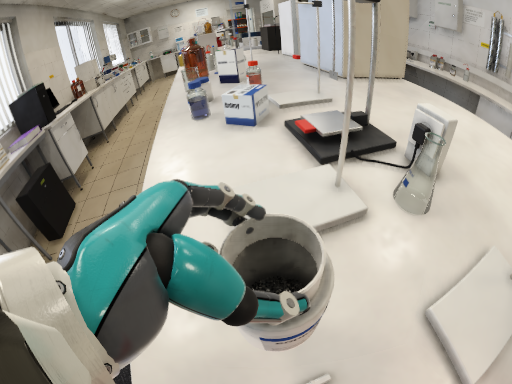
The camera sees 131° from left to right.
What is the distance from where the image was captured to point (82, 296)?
0.105 feet

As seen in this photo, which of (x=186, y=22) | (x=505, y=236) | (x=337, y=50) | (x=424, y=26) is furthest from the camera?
(x=186, y=22)

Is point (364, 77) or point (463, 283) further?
point (364, 77)

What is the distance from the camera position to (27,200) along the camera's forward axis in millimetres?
1120

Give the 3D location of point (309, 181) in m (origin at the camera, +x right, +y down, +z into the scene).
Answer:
(0.099, -0.019, 0.406)

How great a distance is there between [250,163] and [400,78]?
1.390 m

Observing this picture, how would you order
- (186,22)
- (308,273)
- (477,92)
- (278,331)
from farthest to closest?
1. (186,22)
2. (477,92)
3. (308,273)
4. (278,331)

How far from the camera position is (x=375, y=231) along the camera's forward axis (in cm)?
32.5

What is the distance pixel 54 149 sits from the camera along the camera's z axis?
160.5cm

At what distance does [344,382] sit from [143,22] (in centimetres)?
875.9

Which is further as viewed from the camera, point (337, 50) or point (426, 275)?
point (337, 50)

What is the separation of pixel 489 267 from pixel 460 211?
0.148 meters

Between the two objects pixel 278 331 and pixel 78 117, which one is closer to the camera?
pixel 278 331

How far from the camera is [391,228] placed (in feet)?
1.063

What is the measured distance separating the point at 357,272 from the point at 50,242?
2.390 meters

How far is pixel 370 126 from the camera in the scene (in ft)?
1.839

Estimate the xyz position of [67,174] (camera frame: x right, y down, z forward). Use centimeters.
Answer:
(-204.7, -19.0, 181.8)

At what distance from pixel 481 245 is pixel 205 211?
0.473m

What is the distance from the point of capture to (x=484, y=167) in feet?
1.350

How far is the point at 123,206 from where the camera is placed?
0.198 feet

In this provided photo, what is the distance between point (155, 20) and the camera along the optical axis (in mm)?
5423

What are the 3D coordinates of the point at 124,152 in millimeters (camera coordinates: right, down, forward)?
(-1694, -509, 2508)

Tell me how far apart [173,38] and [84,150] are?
621.0 centimetres
